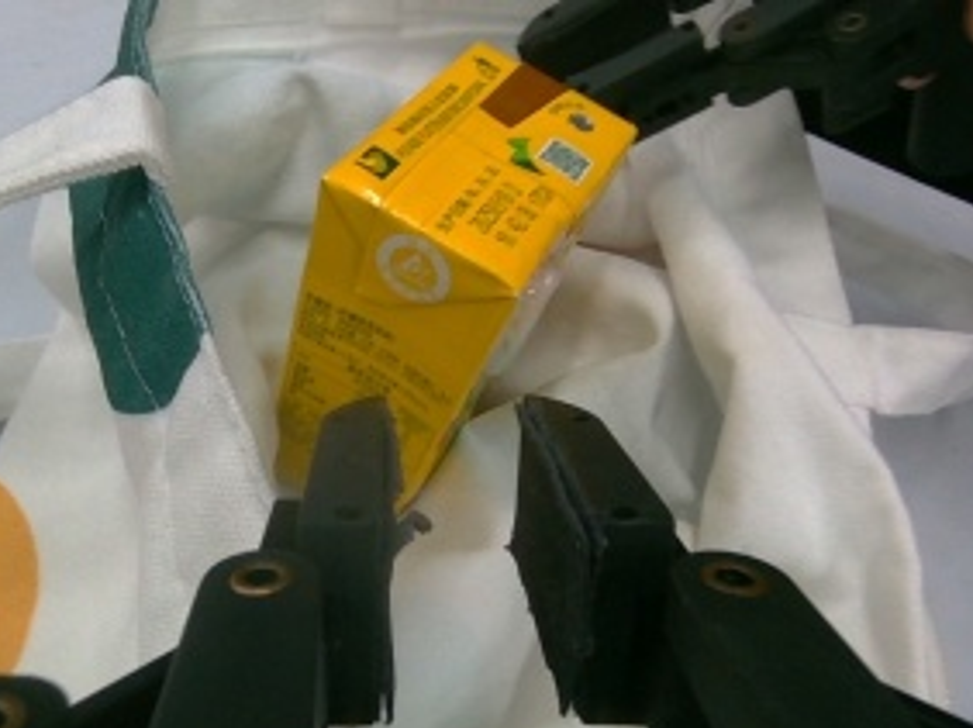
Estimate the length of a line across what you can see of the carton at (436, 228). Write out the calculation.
Actual size ≈ 11.5 cm
Edges: (284, 481), (532, 70)
Apparent size = √((532 - 284)² + (481 - 70)²) = 480 px
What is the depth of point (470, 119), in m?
0.143
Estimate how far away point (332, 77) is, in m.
0.204
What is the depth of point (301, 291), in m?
0.150
